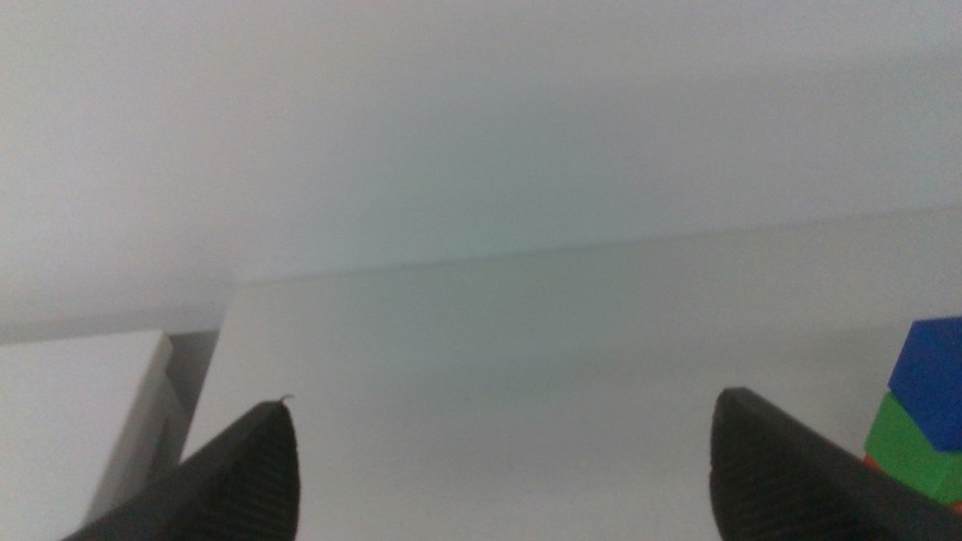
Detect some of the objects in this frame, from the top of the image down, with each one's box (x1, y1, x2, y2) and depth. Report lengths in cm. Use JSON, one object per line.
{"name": "blue cube", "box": [888, 317, 962, 452], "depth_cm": 36.0}
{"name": "white box", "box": [0, 331, 188, 539], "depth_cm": 57.6}
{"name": "green cube", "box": [866, 392, 962, 503], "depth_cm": 39.0}

